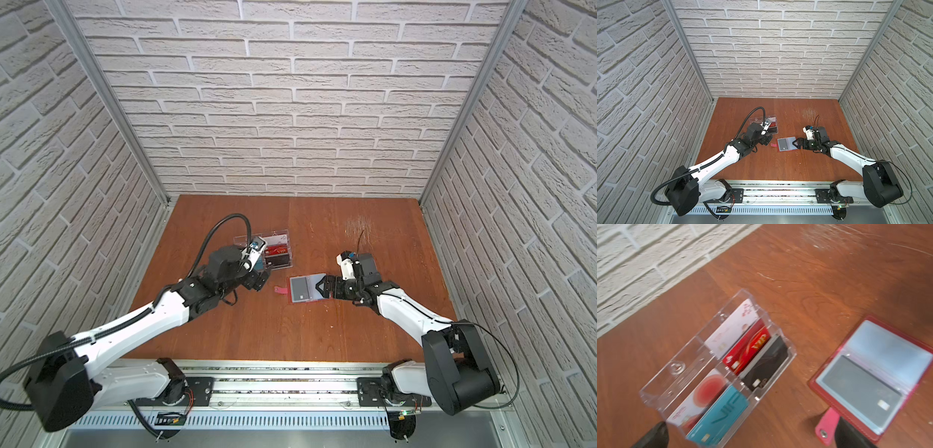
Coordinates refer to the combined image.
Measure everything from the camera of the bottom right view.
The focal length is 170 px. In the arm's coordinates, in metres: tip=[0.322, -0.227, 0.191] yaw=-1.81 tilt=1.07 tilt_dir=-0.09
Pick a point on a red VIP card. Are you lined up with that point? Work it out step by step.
Red VIP card: at (748, 349)
Where the gripper would land if lowered vertically: (784, 442)
Offset right in the image ≈ -0.038 m
Offset up in the image ≈ 0.116 m
Image right, in the arm's axes = (cos(yaw), sin(yaw)) = (cos(-1.81), sin(-1.81)) = (-0.237, -0.972)
Image up, in the arm's axes = (-sin(yaw), cos(yaw)) = (0.972, -0.237)
Move = offset right * image right + offset up * image up = -0.038 * (-0.237, -0.972) + 0.116 * (0.972, -0.237) = (0.122, 0.009) m
New position = tip + move = (0.322, -0.227) + (0.122, 0.009) = (0.444, -0.218) m
Distance to move = sqrt(0.122^2 + 0.009^2) = 0.122 m
Lined up (within 0.02 m)? 0.122 >= 0.02, so no
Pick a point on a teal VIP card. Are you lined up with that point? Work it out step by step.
Teal VIP card: at (722, 415)
Where the gripper would land if lowered vertically: (784, 442)
Offset right in the image ≈ -0.082 m
Offset up in the image ≈ 0.033 m
Image right, in the arm's axes = (cos(yaw), sin(yaw)) = (cos(-1.81), sin(-1.81)) = (-0.237, -0.972)
Image up, in the arm's axes = (-sin(yaw), cos(yaw)) = (0.972, -0.237)
Move = offset right * image right + offset up * image up = -0.082 * (-0.237, -0.972) + 0.033 * (0.972, -0.237) = (0.052, 0.072) m
New position = tip + move = (0.322, -0.227) + (0.052, 0.072) = (0.374, -0.155) m
Distance to move = sqrt(0.052^2 + 0.072^2) = 0.089 m
Lined up (within 0.02 m)? 0.089 >= 0.02, so no
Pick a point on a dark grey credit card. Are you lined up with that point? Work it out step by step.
Dark grey credit card: at (859, 388)
Where the gripper would land if lowered vertically: (784, 442)
Offset right in the image ≈ 0.115 m
Offset up in the image ≈ 0.059 m
Image right, in the arm's axes = (cos(yaw), sin(yaw)) = (cos(-1.81), sin(-1.81)) = (-0.237, -0.972)
Image up, in the arm's axes = (-sin(yaw), cos(yaw)) = (0.972, -0.237)
Move = offset right * image right + offset up * image up = 0.115 * (-0.237, -0.972) + 0.059 * (0.972, -0.237) = (0.030, -0.126) m
New position = tip + move = (0.322, -0.227) + (0.030, -0.126) = (0.352, -0.353) m
Distance to move = sqrt(0.030^2 + (-0.126)^2) = 0.130 m
Lined up (within 0.02 m)? 0.130 >= 0.02, so no
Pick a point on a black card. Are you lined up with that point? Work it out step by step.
Black card: at (766, 363)
Where the gripper would land if lowered vertically: (784, 442)
Offset right in the image ≈ -0.013 m
Offset up in the image ≈ 0.099 m
Image right, in the arm's axes = (cos(yaw), sin(yaw)) = (cos(-1.81), sin(-1.81)) = (-0.237, -0.972)
Image up, in the arm's axes = (-sin(yaw), cos(yaw)) = (0.972, -0.237)
Move = offset right * image right + offset up * image up = -0.013 * (-0.237, -0.972) + 0.099 * (0.972, -0.237) = (0.099, -0.011) m
New position = tip + move = (0.322, -0.227) + (0.099, -0.011) = (0.421, -0.238) m
Distance to move = sqrt(0.099^2 + (-0.011)^2) = 0.100 m
Lined up (within 0.02 m)? 0.100 >= 0.02, so no
